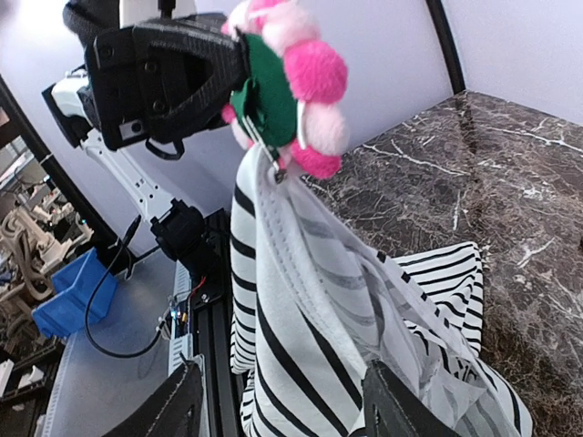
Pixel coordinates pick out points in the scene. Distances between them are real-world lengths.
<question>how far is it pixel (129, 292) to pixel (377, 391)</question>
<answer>Measured point to point, pixel (129, 292) and pixel (377, 391) are 70.7 centimeters apart.</answer>
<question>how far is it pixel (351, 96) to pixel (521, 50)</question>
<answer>Measured point to point, pixel (351, 96) and pixel (521, 50) are 41.6 centimeters apart.</answer>
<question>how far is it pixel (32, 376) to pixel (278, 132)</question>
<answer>Measured point to point, pixel (32, 376) and pixel (278, 132) are 86.7 centimeters apart.</answer>
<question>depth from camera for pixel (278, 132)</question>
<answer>The distance between the lens and pixel (278, 132) is 9.8 centimeters.</answer>
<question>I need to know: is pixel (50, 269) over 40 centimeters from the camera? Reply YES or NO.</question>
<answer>YES</answer>
